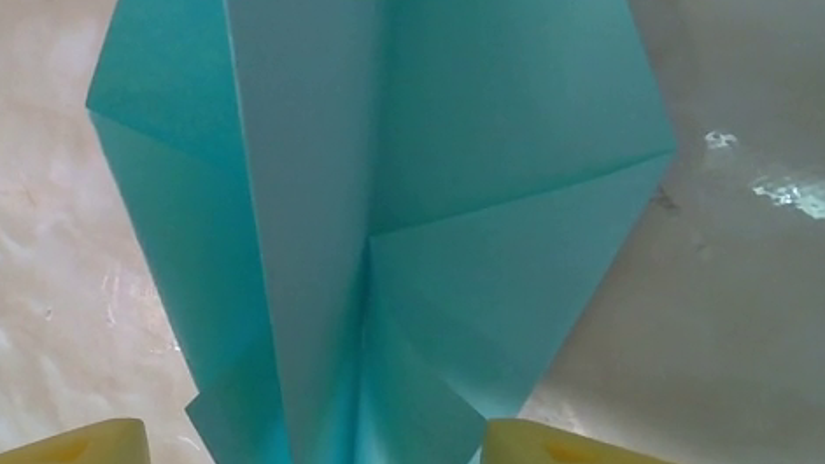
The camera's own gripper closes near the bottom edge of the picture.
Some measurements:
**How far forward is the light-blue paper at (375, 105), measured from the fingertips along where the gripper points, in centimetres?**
3.8 cm.

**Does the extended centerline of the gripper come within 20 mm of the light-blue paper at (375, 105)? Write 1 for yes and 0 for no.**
0

